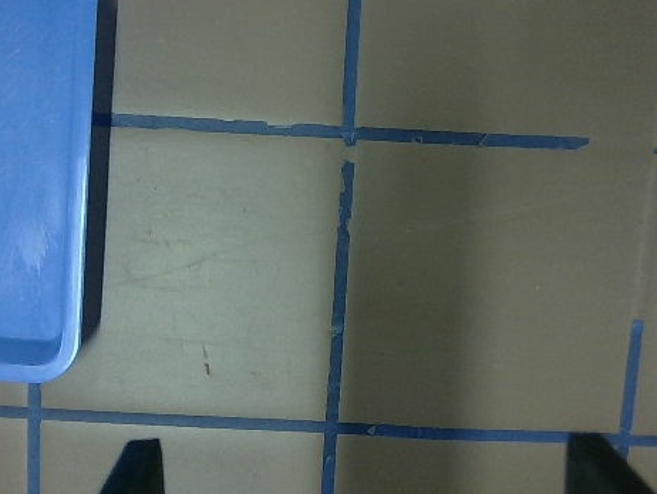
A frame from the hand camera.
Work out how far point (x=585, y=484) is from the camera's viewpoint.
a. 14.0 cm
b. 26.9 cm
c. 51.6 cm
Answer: a
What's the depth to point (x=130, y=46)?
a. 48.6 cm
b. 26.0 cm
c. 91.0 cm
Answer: a
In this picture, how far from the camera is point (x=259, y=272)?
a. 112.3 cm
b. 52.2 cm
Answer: b
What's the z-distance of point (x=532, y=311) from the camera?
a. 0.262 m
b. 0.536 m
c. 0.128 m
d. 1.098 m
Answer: b
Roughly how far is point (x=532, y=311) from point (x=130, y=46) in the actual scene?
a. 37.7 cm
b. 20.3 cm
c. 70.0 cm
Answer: a
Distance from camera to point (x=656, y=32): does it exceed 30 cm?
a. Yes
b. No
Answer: a
